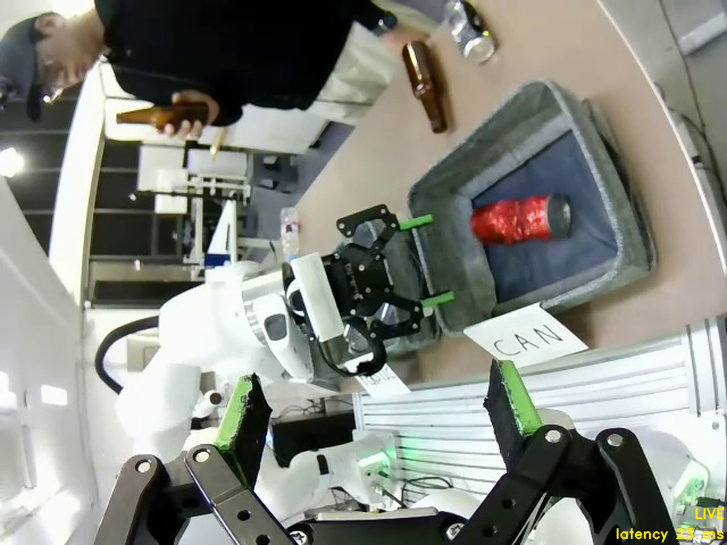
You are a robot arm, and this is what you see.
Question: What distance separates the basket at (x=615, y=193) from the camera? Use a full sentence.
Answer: The depth of the basket at (x=615, y=193) is 1.1 ft.

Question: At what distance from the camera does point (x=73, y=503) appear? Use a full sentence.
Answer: In this image, the depth of point (x=73, y=503) is roughly 10.3 ft.

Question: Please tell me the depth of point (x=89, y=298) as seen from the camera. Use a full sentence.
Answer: Relative to the camera, point (x=89, y=298) sits at a depth of 17.9 ft.

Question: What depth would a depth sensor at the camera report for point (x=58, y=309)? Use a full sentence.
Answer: The camera sees point (x=58, y=309) at a depth of 13.1 ft.

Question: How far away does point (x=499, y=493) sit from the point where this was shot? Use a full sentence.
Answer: In camera coordinates, point (x=499, y=493) has a depth of 0.3 ft.

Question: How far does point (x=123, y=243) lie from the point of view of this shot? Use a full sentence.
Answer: The distance between the lens and point (x=123, y=243) is 18.8 ft.

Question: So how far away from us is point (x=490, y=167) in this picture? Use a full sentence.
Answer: From the viewpoint of this photo, point (x=490, y=167) is 1.8 ft away.

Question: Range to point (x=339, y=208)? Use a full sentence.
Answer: The distance between the lens and point (x=339, y=208) is 3.3 ft.

